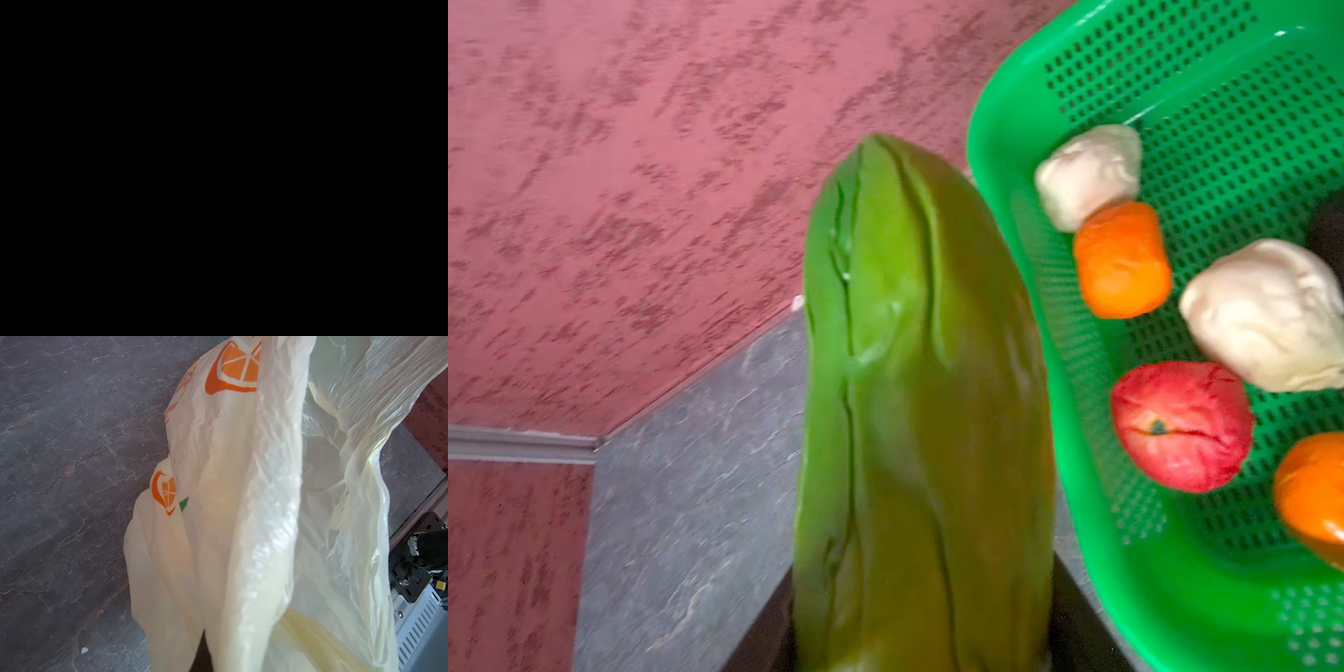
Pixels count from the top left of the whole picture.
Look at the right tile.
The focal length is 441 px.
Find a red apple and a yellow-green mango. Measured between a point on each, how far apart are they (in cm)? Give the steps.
Red apple: at (1181, 425), depth ≈ 22.8 cm
Yellow-green mango: at (923, 419), depth ≈ 7.0 cm
Offset in the image plane ≈ 14.0 cm
Depth offset = 22.8 − 7.0 = 15.8 cm
Straight-line distance = √(offset in the image plane² + depth offset²) = √(14.0² + 15.8²) = 21.1 cm
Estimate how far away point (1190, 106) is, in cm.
33.0
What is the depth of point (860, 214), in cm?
8.0
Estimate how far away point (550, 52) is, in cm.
28.5
